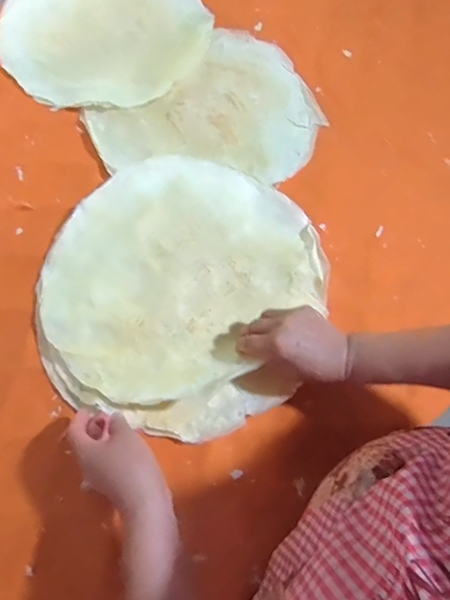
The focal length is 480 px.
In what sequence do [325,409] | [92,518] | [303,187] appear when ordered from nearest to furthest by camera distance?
[92,518]
[325,409]
[303,187]

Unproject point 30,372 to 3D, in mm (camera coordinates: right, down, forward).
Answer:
(-243, 90, 585)

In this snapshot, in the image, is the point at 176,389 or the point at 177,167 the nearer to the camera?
the point at 176,389

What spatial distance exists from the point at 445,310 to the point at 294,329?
262mm

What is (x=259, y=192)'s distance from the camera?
0.697 m

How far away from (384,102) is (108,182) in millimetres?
497

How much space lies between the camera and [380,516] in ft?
1.018

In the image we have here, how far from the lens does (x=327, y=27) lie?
0.919 meters

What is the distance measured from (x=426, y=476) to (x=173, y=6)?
0.880 metres

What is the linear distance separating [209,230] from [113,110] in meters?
0.270

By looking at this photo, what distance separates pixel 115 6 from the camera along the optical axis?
85.8 cm

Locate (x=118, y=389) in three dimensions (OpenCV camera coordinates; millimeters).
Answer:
(-125, 104, 555)

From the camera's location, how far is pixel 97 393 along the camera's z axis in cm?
55.4

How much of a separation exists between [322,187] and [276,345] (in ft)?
1.029

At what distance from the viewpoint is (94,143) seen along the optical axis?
73.3cm

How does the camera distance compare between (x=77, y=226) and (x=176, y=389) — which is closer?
(x=176, y=389)

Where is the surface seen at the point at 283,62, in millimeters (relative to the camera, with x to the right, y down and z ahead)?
(97, -402, 822)

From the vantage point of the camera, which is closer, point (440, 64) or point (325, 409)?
point (325, 409)

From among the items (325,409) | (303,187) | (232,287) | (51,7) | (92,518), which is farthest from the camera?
(51,7)

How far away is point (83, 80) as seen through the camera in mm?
797

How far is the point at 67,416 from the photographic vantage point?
56.8 centimetres

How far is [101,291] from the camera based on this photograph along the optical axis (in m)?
0.623

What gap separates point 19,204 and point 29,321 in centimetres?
18.7
